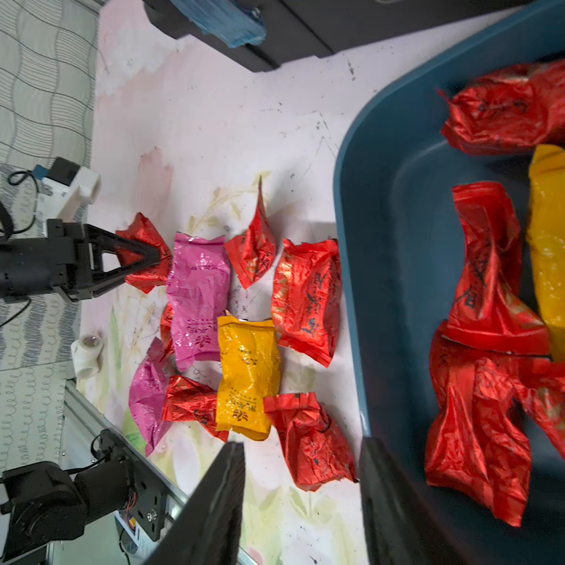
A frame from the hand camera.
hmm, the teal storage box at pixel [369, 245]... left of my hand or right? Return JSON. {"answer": "right"}
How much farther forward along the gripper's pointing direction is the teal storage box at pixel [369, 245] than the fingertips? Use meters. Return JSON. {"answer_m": 0.138}
